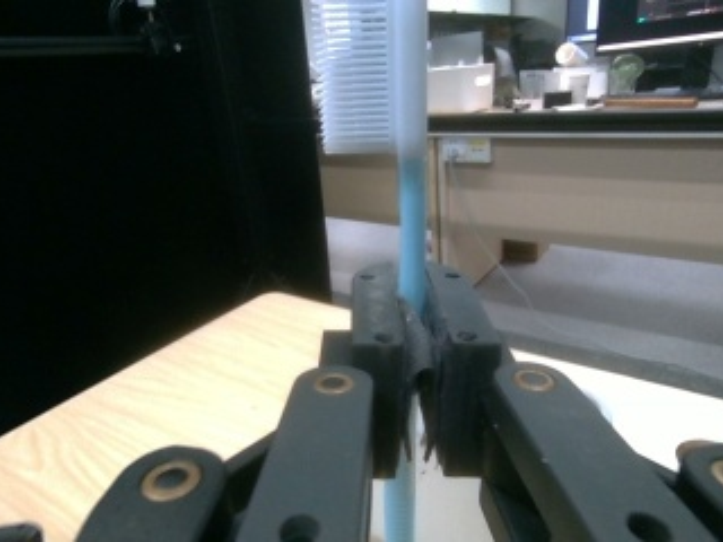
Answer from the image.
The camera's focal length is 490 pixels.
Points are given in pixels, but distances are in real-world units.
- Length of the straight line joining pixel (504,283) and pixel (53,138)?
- 1.7 m
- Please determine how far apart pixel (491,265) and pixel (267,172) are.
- 1.0 m
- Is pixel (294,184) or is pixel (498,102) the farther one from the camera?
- pixel (498,102)
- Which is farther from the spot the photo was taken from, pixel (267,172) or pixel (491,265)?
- pixel (491,265)
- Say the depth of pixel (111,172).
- 1.3 m
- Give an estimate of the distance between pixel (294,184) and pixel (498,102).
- 0.9 m
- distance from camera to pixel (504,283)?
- 2.2 m
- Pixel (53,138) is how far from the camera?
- 1.2 m
